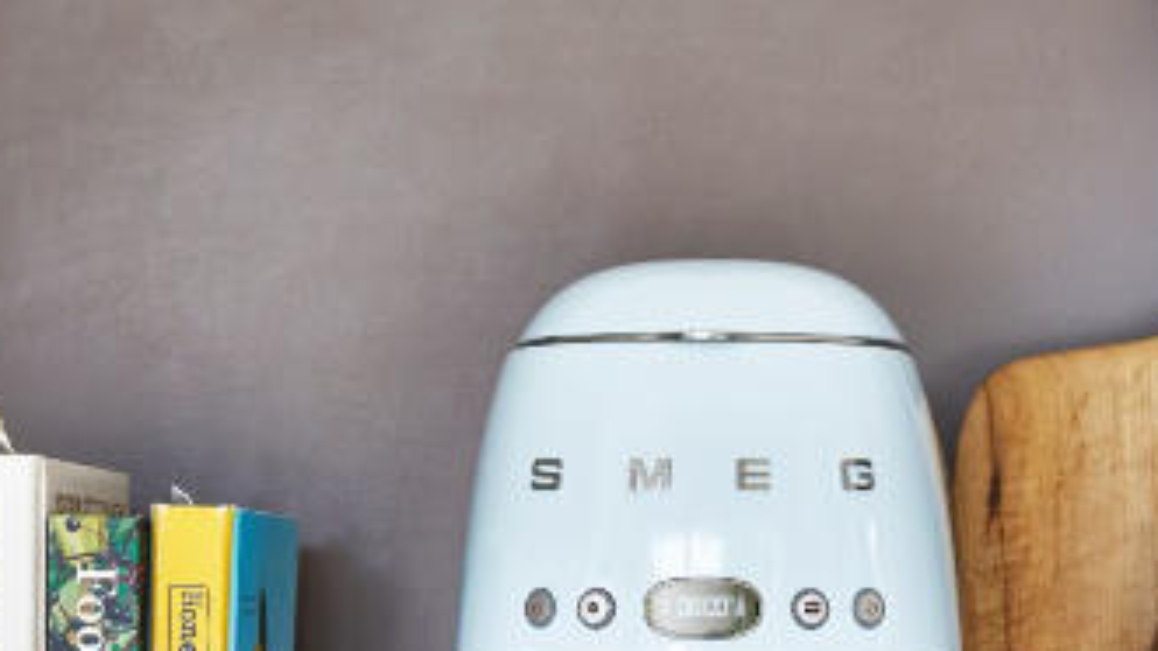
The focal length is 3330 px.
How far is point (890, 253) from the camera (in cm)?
157.1
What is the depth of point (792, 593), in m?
1.326
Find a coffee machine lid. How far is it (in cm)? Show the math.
Location: (711, 306)
Edge pixels: (537, 313), (893, 323)
Apparent size = sqrt((893 - 537)^2 + (323 - 313)^2) = 356 px
Real size: about 14.6 cm
Distance = focal length * real size / apparent size = 3330 * 14.6 / 356 = 136.6 cm
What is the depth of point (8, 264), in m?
1.579
